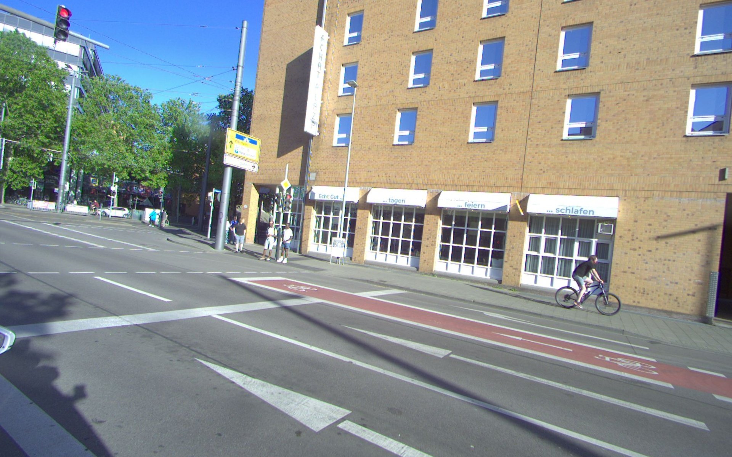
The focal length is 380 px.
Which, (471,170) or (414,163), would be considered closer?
(471,170)

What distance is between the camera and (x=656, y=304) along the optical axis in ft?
43.9

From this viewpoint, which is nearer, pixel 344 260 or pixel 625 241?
pixel 625 241

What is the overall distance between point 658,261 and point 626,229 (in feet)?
4.73

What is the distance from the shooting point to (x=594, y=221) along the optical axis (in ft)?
48.6

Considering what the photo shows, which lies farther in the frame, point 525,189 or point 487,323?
point 525,189

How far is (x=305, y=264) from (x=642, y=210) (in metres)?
13.6

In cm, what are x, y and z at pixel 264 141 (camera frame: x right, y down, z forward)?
(-666, -604, 2419)

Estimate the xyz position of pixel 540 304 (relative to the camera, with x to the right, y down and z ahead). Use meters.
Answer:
(5.80, 2.14, 12.63)

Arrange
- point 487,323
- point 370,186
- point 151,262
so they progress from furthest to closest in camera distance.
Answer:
point 370,186 → point 151,262 → point 487,323

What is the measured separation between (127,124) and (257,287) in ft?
191

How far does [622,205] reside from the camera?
14026mm

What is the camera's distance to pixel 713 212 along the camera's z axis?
1274cm

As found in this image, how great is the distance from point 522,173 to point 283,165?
13958 millimetres

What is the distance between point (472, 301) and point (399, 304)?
3279mm

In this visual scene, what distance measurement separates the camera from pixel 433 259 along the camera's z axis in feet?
58.3

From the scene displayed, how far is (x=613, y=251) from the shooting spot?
14226 mm

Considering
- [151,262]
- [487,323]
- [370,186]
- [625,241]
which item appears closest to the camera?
[487,323]

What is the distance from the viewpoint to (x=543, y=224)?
15.6 metres

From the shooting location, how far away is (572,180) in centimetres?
1496

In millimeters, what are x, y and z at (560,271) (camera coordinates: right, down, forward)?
(7853, 1288, 15298)

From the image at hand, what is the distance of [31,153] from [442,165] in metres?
57.9

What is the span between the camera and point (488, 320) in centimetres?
935
